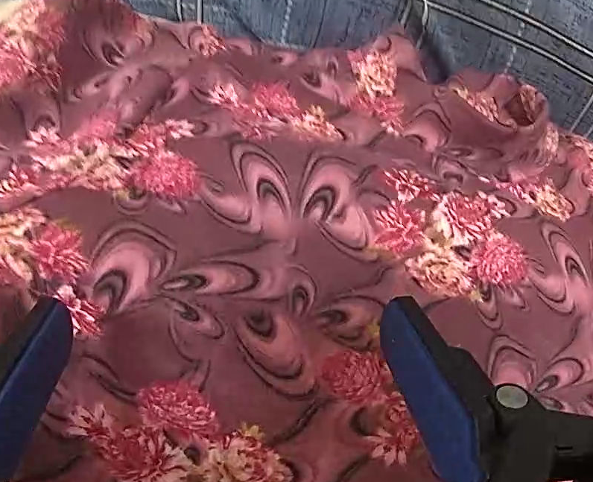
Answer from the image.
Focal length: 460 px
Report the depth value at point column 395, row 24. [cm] 28.1 cm
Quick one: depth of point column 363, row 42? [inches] 11.6 in
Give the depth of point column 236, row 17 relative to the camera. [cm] 28.7 cm
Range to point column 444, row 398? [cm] 8.3 cm
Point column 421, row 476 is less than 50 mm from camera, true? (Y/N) N
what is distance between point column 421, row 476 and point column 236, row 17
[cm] 28.8 cm
